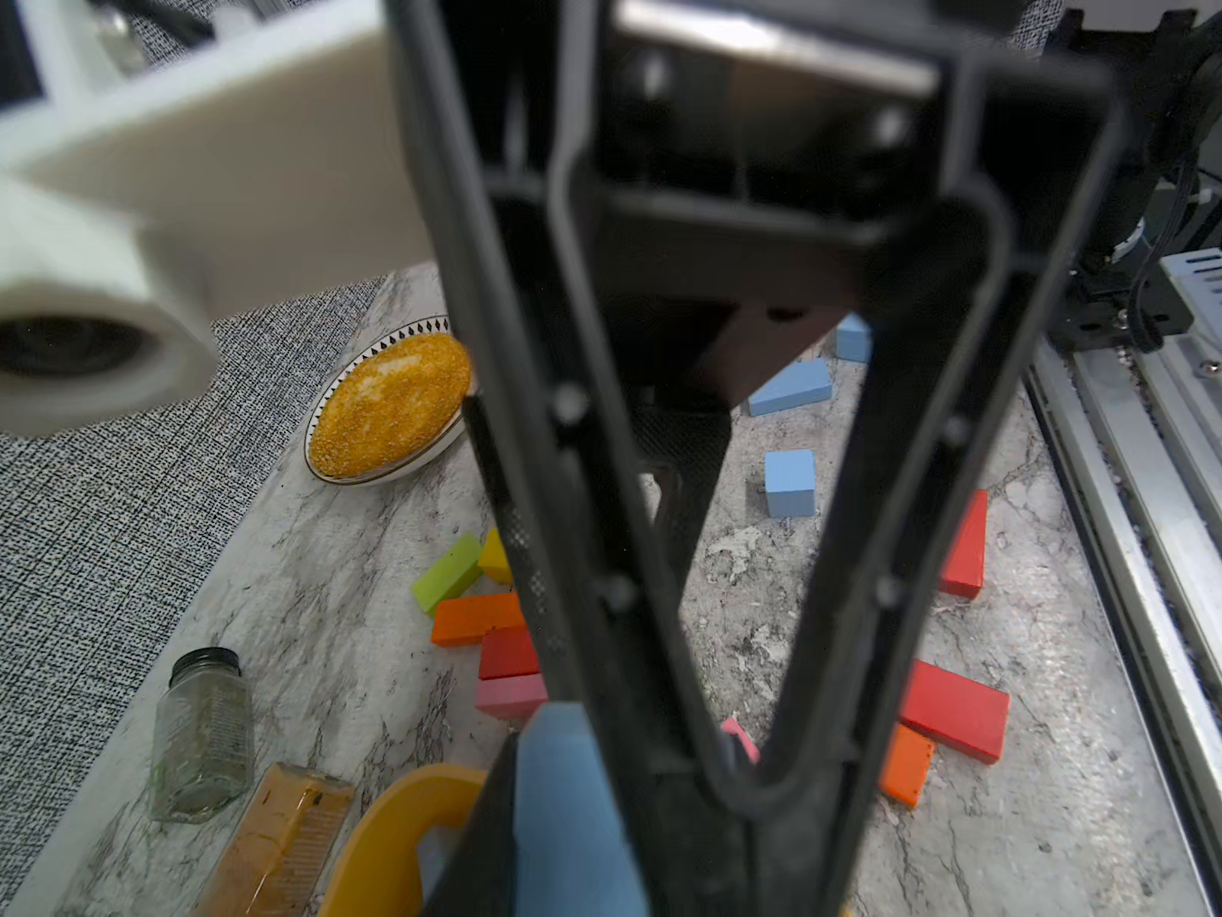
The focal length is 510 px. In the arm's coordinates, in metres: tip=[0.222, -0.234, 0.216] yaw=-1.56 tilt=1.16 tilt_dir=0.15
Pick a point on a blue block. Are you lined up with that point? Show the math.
Blue block: at (786, 466)
Where the gripper would land, going straight down: (742, 845)
Gap right in the image ≈ 0.061 m
Gap up in the image ≈ 0.181 m
Image right, in the arm's axes = (cos(yaw), sin(yaw)) = (cos(-1.56), sin(-1.56)) = (0.011, -1.000)
Image up, in the arm's axes = (-sin(yaw), cos(yaw)) = (1.000, 0.011)
Move = gap right · image right + gap up · image up = 0.061 · (0.011, -1.000) + 0.181 · (1.000, 0.011) = (0.182, -0.059) m
New position = tip + move = (0.222, -0.234) + (0.182, -0.059) = (0.404, -0.293) m
Distance to move = √(0.182² + (-0.059)²) = 0.191 m
Lined up (within 0.02 m)? 0.191 ≥ 0.02, so no
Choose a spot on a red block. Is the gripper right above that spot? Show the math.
Red block: at (954, 708)
Where the gripper would land, going straight down: (742, 845)
Gap right in the image ≈ 0.108 m
Gap up in the image ≈ 0.046 m
Image right, in the arm's axes = (cos(yaw), sin(yaw)) = (cos(-1.56), sin(-1.56)) = (0.011, -1.000)
Image up, in the arm's axes = (-sin(yaw), cos(yaw)) = (1.000, 0.011)
Move = gap right · image right + gap up · image up = 0.108 · (0.011, -1.000) + 0.046 · (1.000, 0.011) = (0.047, -0.107) m
New position = tip + move = (0.222, -0.234) + (0.047, -0.107) = (0.269, -0.341) m
Distance to move = √(0.047² + (-0.107)²) = 0.117 m
Lined up (within 0.02 m)? 0.117 ≥ 0.02, so no
